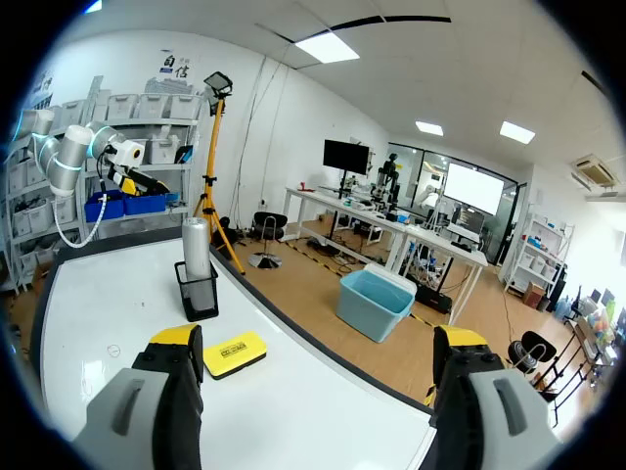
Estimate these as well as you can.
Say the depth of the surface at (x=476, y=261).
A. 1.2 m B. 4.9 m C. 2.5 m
A
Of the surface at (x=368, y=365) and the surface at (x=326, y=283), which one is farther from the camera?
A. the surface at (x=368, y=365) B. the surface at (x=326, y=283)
B
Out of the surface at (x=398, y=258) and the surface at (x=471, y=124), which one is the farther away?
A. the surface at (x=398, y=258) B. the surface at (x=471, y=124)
B
